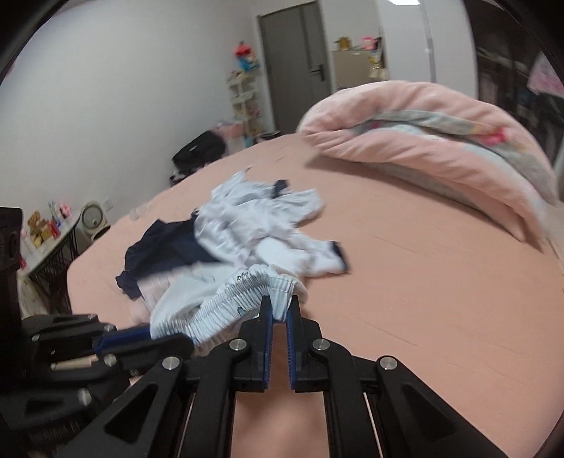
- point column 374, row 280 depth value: 360 millimeters
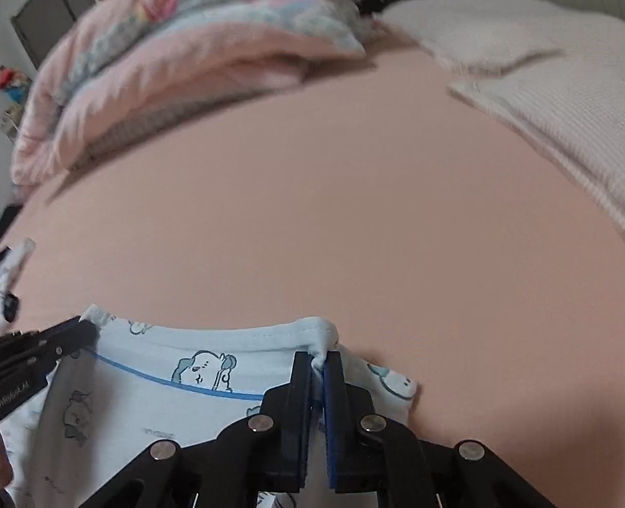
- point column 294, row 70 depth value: 444 millimeters
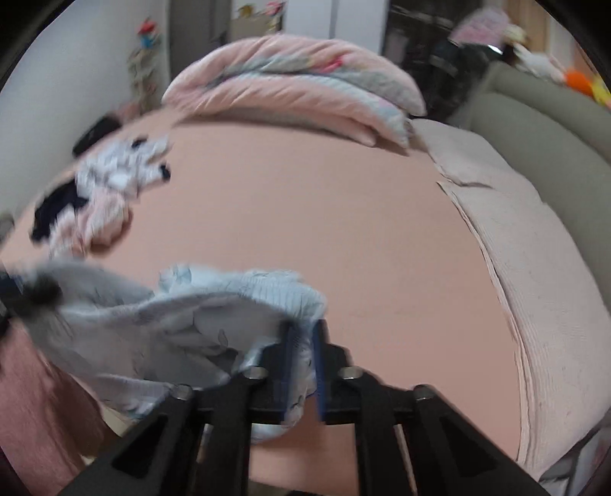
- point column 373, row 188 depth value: 499 millimeters
